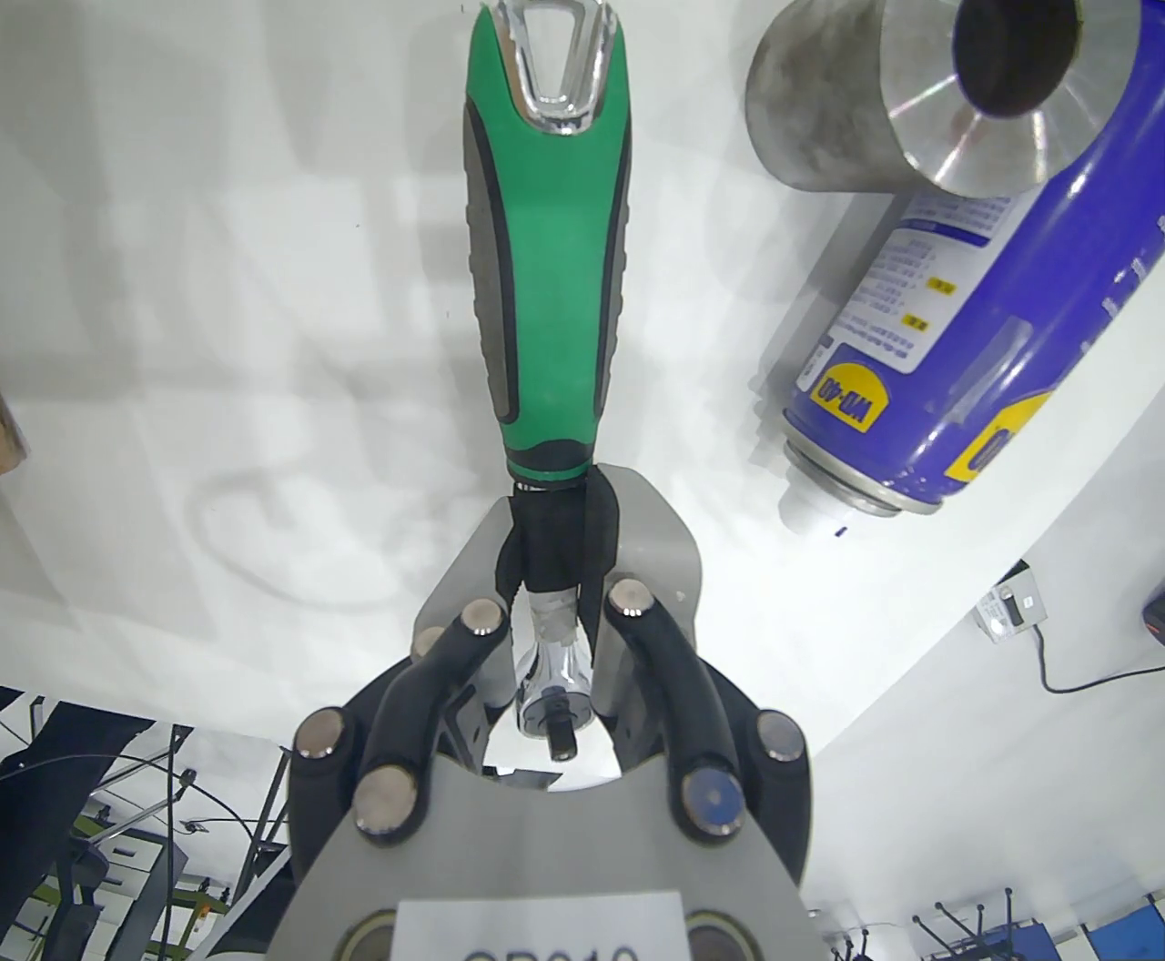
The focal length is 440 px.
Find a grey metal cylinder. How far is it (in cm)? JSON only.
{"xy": [968, 98], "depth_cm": 4.7}
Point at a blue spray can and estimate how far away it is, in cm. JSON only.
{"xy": [977, 308], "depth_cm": 6.9}
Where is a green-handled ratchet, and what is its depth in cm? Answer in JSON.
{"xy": [548, 158], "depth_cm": 6.1}
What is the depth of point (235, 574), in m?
0.172
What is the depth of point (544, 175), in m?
0.062
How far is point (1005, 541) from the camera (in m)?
0.153
